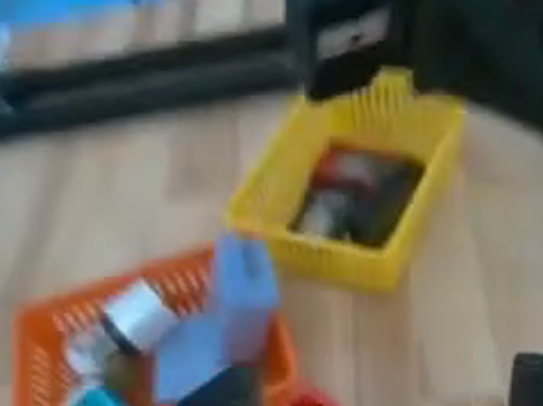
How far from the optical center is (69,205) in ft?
1.92

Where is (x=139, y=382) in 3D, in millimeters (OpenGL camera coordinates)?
(-77, -105, -431)

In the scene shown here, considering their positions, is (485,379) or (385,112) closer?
(485,379)

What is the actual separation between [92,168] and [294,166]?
193 mm

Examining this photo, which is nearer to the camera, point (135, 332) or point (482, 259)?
point (135, 332)

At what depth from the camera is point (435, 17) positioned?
0.26 metres

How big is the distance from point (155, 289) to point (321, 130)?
0.17 metres

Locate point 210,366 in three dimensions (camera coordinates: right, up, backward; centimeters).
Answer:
(-3.4, -9.2, -41.0)

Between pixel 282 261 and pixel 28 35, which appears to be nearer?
pixel 282 261

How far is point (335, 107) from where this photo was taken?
1.763 feet

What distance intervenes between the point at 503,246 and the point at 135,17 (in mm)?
462

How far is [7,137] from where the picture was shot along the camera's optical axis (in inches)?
26.39

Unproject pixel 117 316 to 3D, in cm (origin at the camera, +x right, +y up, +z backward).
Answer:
(-8.6, -6.4, -41.5)

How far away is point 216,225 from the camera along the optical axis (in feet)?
1.73

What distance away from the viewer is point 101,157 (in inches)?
24.32

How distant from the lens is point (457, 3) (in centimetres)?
24.7

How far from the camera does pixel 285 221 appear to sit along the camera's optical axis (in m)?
0.49

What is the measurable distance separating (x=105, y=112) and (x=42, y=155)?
0.06m

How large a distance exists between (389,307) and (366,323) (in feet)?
0.06

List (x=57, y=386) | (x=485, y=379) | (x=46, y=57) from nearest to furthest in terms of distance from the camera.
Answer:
(x=485, y=379) → (x=57, y=386) → (x=46, y=57)

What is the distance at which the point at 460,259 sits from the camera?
450 millimetres

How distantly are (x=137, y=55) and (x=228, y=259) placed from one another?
13.42 inches

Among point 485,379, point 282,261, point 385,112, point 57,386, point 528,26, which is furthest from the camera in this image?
point 385,112
